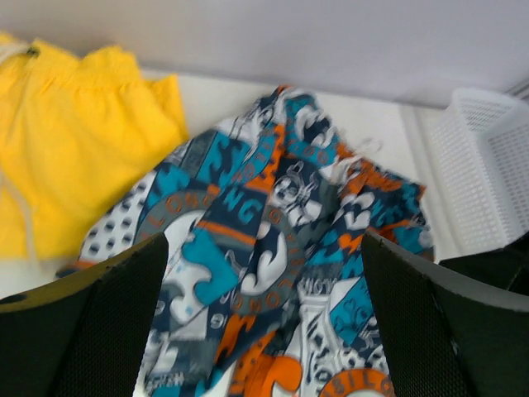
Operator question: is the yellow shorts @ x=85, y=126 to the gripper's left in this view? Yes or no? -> Yes
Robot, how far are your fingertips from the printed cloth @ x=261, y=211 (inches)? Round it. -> 13 inches
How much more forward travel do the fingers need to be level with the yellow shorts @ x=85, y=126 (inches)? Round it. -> 10 inches
